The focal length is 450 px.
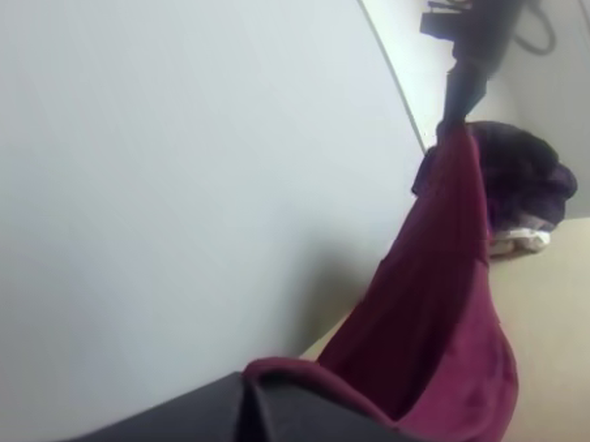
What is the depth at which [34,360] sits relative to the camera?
54.4cm

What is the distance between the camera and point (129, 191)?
686 millimetres

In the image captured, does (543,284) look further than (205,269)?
No

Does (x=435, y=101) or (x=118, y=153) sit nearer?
(x=118, y=153)

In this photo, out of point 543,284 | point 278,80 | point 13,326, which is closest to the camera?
point 13,326

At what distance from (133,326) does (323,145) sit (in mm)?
570

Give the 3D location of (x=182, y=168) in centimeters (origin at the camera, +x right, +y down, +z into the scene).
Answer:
(-19.2, -9.2, 75.7)

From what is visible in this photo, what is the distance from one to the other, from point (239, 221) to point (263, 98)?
10.51 inches

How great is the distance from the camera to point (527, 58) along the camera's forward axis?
1.72 meters

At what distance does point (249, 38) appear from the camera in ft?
2.96

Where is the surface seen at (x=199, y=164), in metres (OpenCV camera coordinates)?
(-0.168, -0.101, 0.781)

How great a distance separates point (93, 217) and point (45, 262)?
0.10 m

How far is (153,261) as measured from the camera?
69.8cm

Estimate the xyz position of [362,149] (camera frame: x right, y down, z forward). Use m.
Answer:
(0.165, -0.176, 1.088)

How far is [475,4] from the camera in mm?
445

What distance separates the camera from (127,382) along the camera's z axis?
635mm

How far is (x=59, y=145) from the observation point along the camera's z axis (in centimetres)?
61.4

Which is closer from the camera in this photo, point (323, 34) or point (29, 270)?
point (29, 270)

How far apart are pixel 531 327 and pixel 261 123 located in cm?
62.0

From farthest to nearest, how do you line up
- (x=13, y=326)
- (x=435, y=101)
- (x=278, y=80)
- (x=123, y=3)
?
1. (x=435, y=101)
2. (x=278, y=80)
3. (x=123, y=3)
4. (x=13, y=326)

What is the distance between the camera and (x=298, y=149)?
0.95 m

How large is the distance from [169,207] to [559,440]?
2.129 ft

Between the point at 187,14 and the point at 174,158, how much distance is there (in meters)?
0.31
